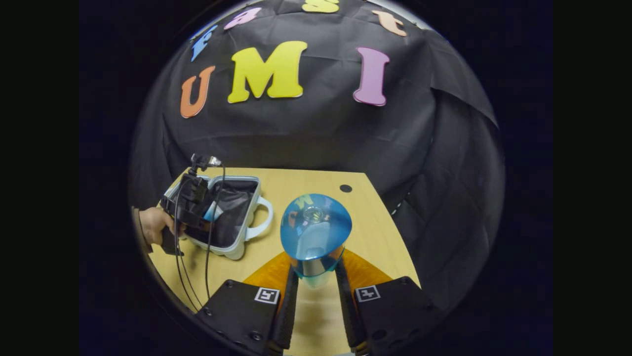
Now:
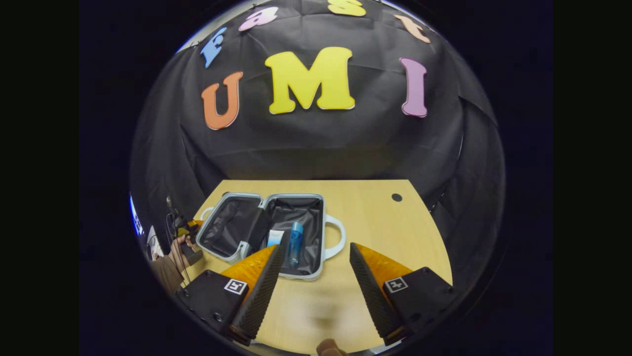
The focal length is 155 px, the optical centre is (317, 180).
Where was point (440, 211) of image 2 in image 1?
[404, 209]
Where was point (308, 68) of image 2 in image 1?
[264, 61]
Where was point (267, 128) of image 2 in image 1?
[225, 116]
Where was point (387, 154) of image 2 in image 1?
[337, 143]
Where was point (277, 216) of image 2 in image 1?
[220, 197]
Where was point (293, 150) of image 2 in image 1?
[245, 137]
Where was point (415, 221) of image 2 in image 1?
[361, 213]
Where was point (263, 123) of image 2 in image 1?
[222, 111]
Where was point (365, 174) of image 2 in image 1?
[314, 164]
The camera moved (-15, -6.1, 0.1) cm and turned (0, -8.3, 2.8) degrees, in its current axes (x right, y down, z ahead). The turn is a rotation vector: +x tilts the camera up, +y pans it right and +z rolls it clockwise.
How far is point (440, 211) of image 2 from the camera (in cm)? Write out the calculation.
Match in image 1: (404, 209)
Lens distortion: too large to triangulate
Estimated depth ≈ 89.7 cm
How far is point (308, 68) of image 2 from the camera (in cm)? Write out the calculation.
Match in image 1: (264, 61)
Lens distortion: too large to triangulate
Estimated depth ≈ 48.3 cm
